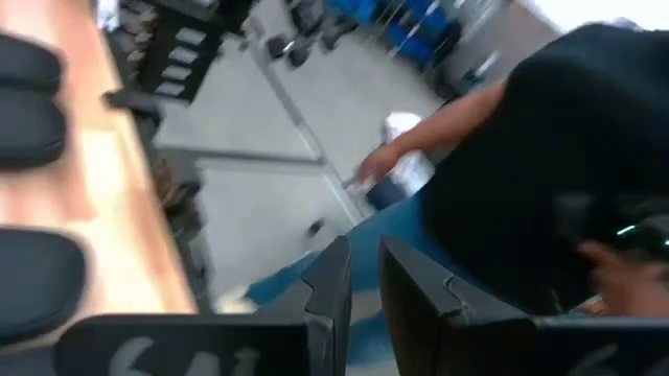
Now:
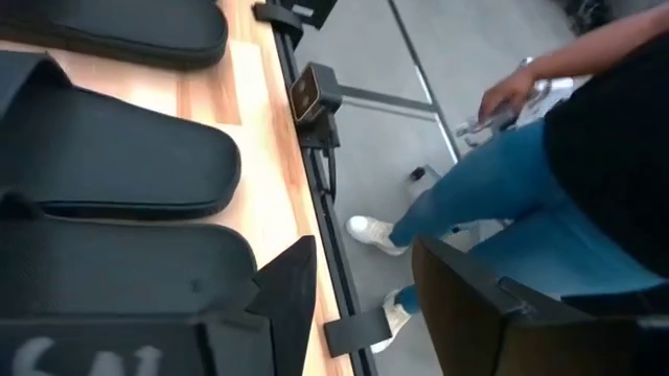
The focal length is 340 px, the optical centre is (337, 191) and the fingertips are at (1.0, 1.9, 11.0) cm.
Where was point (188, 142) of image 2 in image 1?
[20, 253]
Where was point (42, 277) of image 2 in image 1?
out of view
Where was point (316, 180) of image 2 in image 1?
[186, 262]
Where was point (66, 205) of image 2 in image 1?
out of view
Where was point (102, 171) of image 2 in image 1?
out of view
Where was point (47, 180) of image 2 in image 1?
out of view
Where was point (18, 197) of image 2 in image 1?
out of view
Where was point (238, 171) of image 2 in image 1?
[88, 276]
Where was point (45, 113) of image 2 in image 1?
out of view
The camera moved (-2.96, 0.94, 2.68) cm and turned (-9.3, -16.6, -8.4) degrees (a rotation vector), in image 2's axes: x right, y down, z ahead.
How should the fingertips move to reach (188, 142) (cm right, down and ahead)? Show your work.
In image 1: (20, 253)
Lens distortion: small, but there's too little parallax to triangulate reliably
Depth: about 25.2 cm
Right of the camera = (x - centre x) * depth / focal length = (188 - 337) * 25.2 / 340 = -11.0 cm
Down from the camera = (y - centre y) * depth / focal length = (142 - 191) * 25.2 / 340 = -3.6 cm
From the fingertips = (right, down, depth) - fingertips = (-11.0, -3.6, 25.2) - (1.0, 1.9, 11.0) = (-12.0, -5.5, 14.2) cm
Would closing now pinch that exact spot? no
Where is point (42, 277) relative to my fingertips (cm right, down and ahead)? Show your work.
In image 1: out of view, so can't triangulate
Depth: about 17.6 cm
Right of the camera: about -15.5 cm
Down from the camera: about 4.5 cm
From the fingertips = (right, down, depth) - fingertips = (-15.5, 4.5, 17.6) - (1.0, 1.9, 11.0) = (-16.5, 2.6, 6.6) cm
Would closing now pinch that exact spot? no
